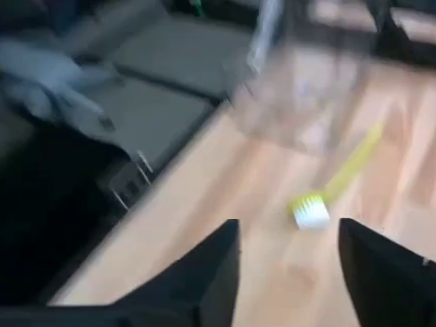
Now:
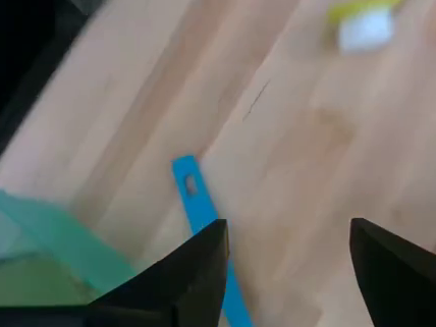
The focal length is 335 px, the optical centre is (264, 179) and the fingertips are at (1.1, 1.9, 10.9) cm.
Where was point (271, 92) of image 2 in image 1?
[253, 257]
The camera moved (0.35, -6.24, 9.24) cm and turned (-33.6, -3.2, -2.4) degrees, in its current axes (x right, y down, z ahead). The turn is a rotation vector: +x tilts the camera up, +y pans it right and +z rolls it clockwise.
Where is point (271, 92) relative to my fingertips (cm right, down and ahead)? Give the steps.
Same point in image 1: (253, 257)
Lens distortion: small
Corrected for the turn = (253, 257) rotated by (33.6, 3.2, 2.4) degrees = (273, 54)
Parallax in y = 54 - 92 = -38 px
Pixels from centre = 54 - 179 = -125 px
Depth = (focal length · move down - pixels from centre · move ahead) / parallax = (335 · (-6.24) - (-125) · 9.24) / (-38) = (-2090.4 - (-1155)) / (-38) = -935.4 / (-38) = 24.6 cm
Right of the camera = (x - centre x) · depth / focal length = (271 - 264) · 24.6 / 335 = 0.5 cm
Down from the camera = (y - centre y) · depth / focal length = (92 - 179) · 24.6 / 335 = -6.4 cm
From the fingertips = (right, down, depth) - fingertips = (0.5, -6.4, 24.6) - (1.1, 1.9, 10.9) = (-0.6, -8.3, 13.7) cm
If I closed now, would that point be between the fingertips? no
